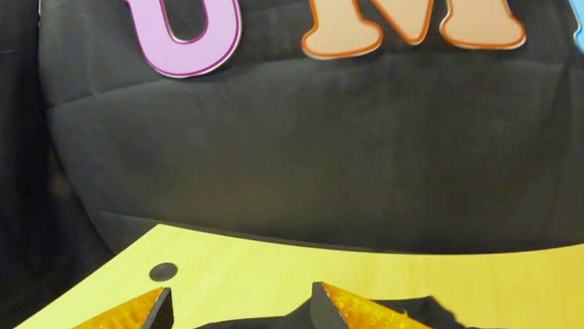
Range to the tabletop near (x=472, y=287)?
about 0.325 meters
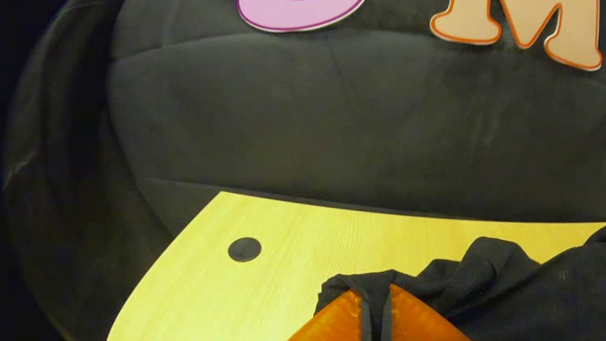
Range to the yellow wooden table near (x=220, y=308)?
about 0.266 meters
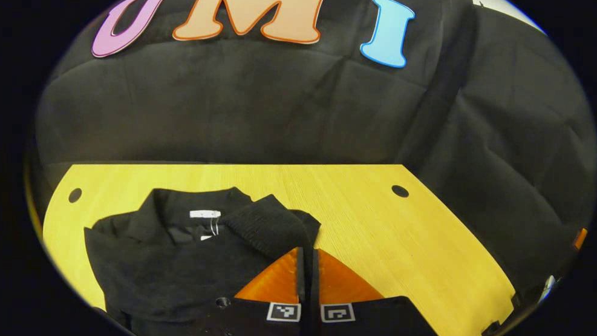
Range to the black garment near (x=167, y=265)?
about 0.179 meters
